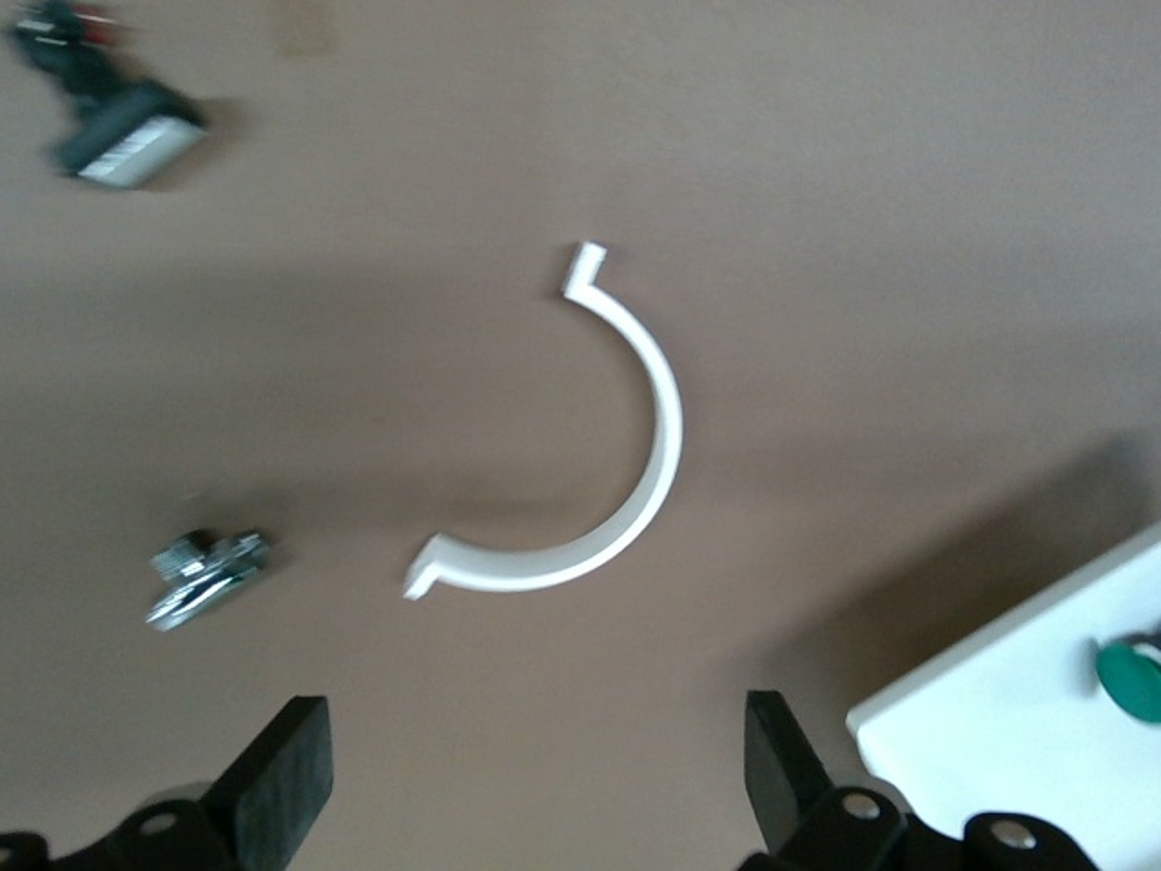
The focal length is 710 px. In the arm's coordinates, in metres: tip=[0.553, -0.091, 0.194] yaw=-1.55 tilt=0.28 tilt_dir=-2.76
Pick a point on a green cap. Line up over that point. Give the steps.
Green cap: pixel (1131, 675)
Where the gripper would land: (522, 431)
Error right in the image ≈ 0.294 m
Error up in the image ≈ -0.118 m
Image right, in the arm's axes = (cos(yaw), sin(yaw)) = (cos(-1.55), sin(-1.55)) = (0.021, -1.000)
Image up, in the arm's axes = (-sin(yaw), cos(yaw)) = (1.000, 0.021)
Move = error right × image right + error up × image up = 0.294 × (0.021, -1.000) + (-0.118) × (1.000, 0.021) = (-0.112, -0.296) m
New position = tip + move = (0.553, -0.091) + (-0.112, -0.296) = (0.441, -0.387) m
Length of the move = √((-0.112)² + (-0.296)²) = 0.316 m
Lined up before moving (within 0.02 m)? 0.316 ≥ 0.02, so no
